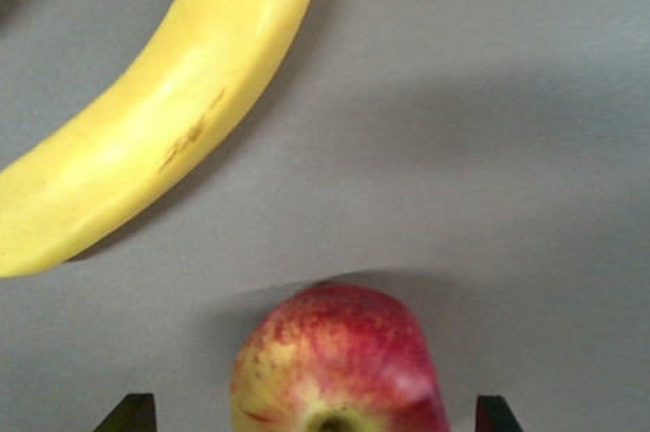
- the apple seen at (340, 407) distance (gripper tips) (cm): 1.9
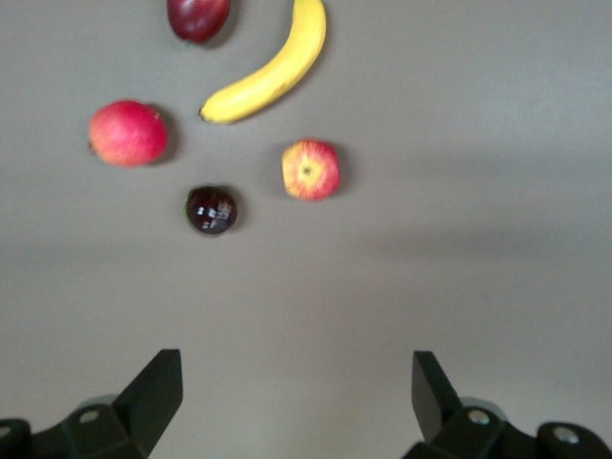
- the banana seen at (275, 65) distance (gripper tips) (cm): 35.4
